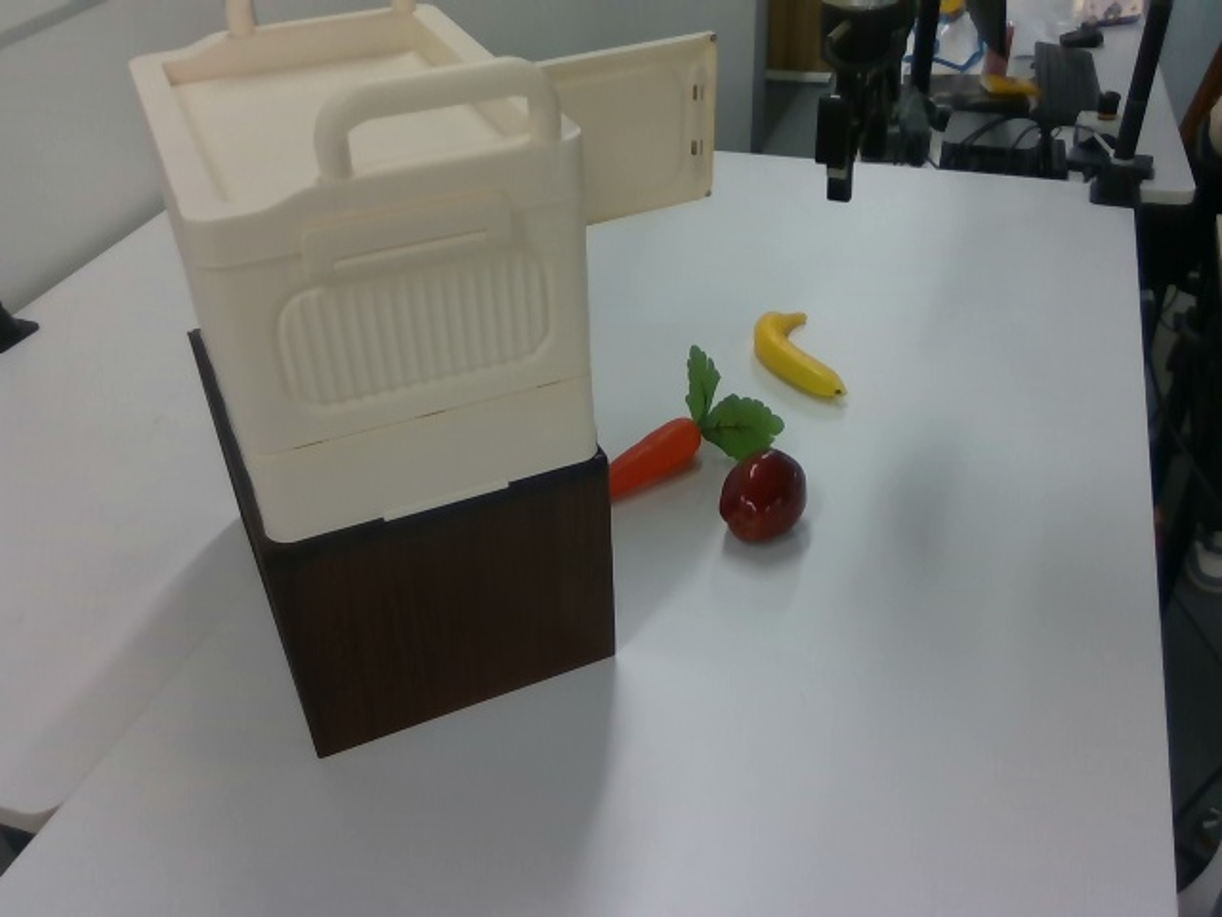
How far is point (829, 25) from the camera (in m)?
0.984
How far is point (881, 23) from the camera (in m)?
0.965
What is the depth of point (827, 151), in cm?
101.7
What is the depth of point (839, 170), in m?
1.036
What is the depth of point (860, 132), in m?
1.020
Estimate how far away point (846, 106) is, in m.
0.982
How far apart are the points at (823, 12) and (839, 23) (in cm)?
2.1
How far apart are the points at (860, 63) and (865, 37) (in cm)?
2.3
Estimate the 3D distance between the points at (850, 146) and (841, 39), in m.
0.091
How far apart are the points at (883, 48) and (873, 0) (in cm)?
4.5
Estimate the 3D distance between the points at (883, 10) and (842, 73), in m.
0.059
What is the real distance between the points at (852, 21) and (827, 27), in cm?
2.1
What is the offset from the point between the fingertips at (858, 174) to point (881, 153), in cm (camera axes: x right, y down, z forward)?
2.7, -2.5, 2.2
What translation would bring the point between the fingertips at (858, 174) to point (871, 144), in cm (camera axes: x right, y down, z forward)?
1.7, -3.4, 2.1
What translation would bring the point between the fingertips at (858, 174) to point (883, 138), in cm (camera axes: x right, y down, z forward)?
2.6, -3.7, 1.1
